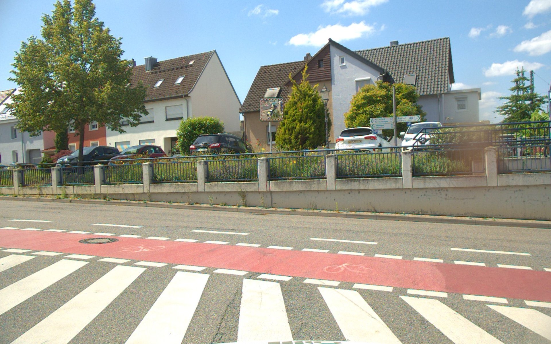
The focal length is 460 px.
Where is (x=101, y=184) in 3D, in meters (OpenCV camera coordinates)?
(-7.59, 0.62, 19.73)

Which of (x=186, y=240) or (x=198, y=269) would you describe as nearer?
(x=198, y=269)

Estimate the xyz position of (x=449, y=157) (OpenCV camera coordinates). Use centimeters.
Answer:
(581, -37, 1587)

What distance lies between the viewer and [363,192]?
52.0 feet

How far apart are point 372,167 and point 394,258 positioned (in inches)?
310

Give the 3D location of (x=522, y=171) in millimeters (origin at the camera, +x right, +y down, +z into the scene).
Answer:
(7603, 59, 14521)

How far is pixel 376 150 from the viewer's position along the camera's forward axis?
18195mm

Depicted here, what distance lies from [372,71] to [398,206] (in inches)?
861

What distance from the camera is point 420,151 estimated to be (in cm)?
1716

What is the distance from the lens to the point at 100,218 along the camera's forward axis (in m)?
13.5

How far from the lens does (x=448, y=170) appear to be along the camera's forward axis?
49.3 ft

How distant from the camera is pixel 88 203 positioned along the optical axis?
62.5 ft

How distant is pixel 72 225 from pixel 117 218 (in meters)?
1.79

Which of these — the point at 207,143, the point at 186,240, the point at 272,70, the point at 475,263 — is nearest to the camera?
the point at 475,263

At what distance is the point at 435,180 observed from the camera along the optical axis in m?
15.0

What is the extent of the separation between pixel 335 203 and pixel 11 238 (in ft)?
32.6

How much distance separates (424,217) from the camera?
14740mm

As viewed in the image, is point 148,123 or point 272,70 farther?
point 148,123

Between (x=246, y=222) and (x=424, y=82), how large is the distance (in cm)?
2546

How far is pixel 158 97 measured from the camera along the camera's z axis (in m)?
45.3

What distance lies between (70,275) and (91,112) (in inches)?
665

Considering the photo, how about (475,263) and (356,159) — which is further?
(356,159)

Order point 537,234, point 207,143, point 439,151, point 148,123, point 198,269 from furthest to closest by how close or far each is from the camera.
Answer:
point 148,123 → point 207,143 → point 439,151 → point 537,234 → point 198,269
